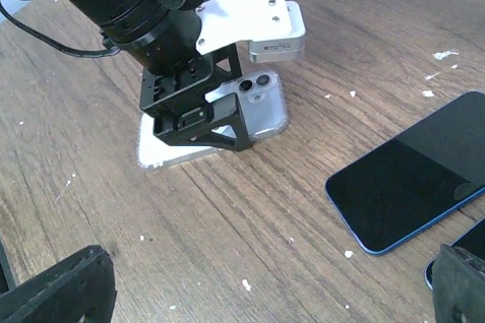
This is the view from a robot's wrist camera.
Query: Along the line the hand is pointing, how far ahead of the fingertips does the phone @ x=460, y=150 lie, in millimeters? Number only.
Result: 186
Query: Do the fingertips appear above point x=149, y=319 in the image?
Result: yes
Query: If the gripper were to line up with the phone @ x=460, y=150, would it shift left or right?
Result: right
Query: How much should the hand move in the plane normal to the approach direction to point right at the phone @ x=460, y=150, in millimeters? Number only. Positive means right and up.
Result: [137, -67]
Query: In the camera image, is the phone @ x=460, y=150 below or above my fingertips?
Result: above
